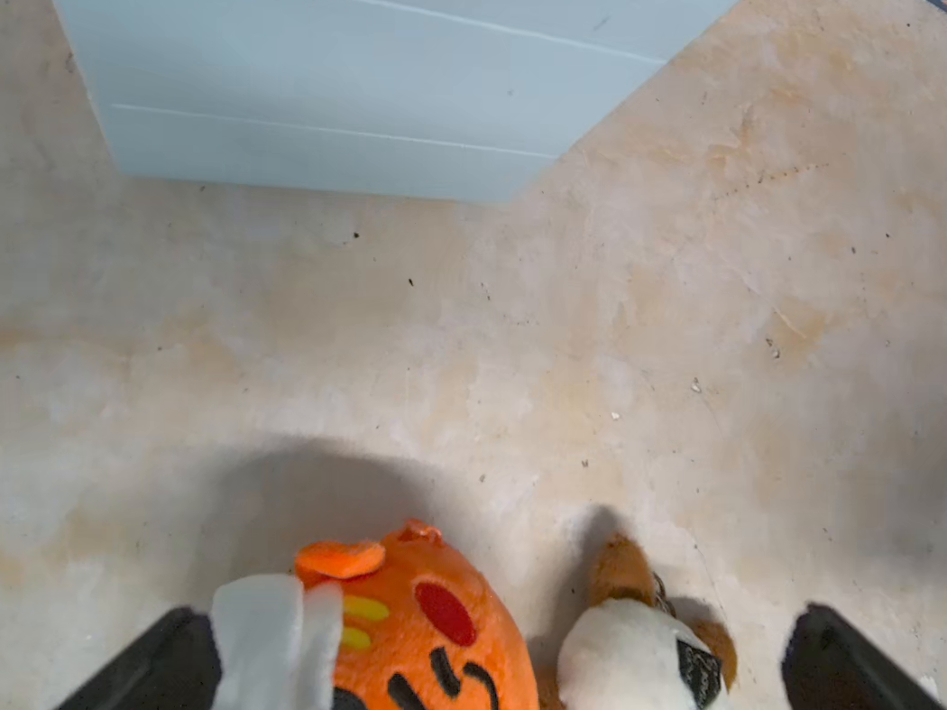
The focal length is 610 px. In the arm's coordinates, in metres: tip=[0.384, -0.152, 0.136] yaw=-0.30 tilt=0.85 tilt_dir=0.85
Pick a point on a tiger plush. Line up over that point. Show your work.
Tiger plush: pixel (423, 677)
Where the gripper would land: (382, 571)
Error right in the picture ≈ 0.008 m
Error up in the picture ≈ -0.022 m
Picture right, in the arm's axes = (cos(yaw), sin(yaw)) = (cos(-0.30), sin(-0.30)) = (0.955, -0.296)
Picture up, in the arm's axes = (-sin(yaw), cos(yaw)) = (0.296, 0.955)
Move = error right * picture right + error up * picture up = 0.008 * (0.955, -0.296) + (-0.022) * (0.296, 0.955) = (0.001, -0.023) m
Goal = tip + move = (0.384, -0.152) + (0.001, -0.023) = (0.385, -0.175) m
Length of the move = sqrt(0.001^2 + (-0.023)^2) = 0.023 m
Lined up already (within 0.02 m)? 0.023 >= 0.02, so no
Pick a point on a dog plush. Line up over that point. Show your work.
Dog plush: pixel (650, 695)
Where the gripper would land: (382, 571)
Error right in the picture ≈ 0.089 m
Error up in the picture ≈ -0.040 m
Picture right, in the arm's axes = (cos(yaw), sin(yaw)) = (cos(-0.30), sin(-0.30)) = (0.955, -0.296)
Picture up, in the arm's axes = (-sin(yaw), cos(yaw)) = (0.296, 0.955)
Move = error right * picture right + error up * picture up = 0.089 * (0.955, -0.296) + (-0.040) * (0.296, 0.955) = (0.073, -0.065) m
Goal = tip + move = (0.384, -0.152) + (0.073, -0.065) = (0.457, -0.217) m
Length of the move = sqrt(0.073^2 + (-0.065)^2) = 0.098 m
Lined up already (within 0.02 m)? 0.098 >= 0.02, so no
